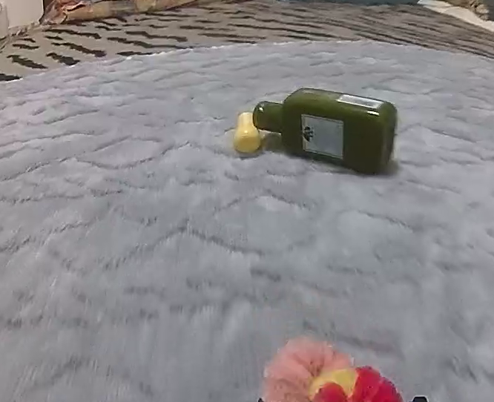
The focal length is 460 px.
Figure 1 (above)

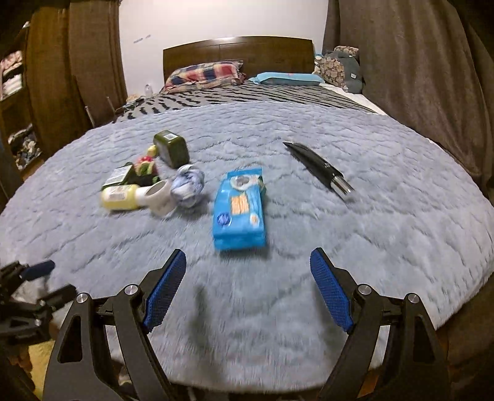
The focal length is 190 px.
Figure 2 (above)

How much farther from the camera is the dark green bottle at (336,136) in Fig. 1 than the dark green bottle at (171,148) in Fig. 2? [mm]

48

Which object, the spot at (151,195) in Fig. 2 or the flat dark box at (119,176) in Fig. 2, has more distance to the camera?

flat dark box at (119,176) in Fig. 2

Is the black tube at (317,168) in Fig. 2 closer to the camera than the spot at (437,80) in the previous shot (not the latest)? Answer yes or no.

Yes.

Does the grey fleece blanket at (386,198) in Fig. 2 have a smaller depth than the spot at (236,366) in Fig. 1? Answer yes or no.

No.

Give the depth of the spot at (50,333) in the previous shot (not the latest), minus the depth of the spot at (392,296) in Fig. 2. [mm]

78

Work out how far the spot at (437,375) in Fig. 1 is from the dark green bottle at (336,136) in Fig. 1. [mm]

187

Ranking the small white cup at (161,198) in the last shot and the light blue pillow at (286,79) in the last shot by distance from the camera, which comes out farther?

light blue pillow

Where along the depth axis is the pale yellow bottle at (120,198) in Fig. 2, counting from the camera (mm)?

189

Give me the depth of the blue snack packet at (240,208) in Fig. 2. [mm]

155

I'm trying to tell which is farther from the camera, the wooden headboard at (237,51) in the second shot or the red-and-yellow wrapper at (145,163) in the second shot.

wooden headboard

